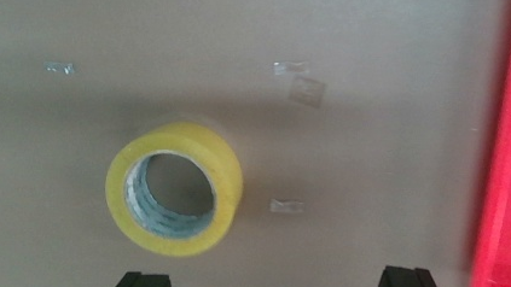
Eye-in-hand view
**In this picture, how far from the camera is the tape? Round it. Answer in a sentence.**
The camera is 41cm from the tape.

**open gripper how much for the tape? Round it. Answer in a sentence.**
That'd be about 11cm.

